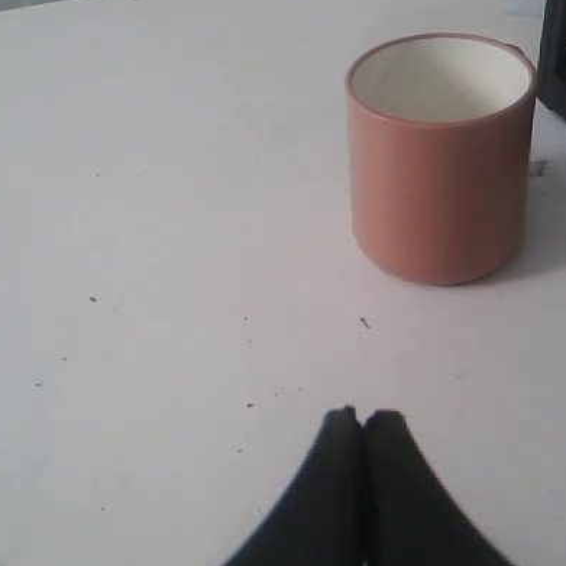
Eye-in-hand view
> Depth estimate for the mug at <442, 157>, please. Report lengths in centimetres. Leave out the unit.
28
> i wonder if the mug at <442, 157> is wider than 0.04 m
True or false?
true
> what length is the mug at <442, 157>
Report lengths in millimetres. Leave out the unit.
116
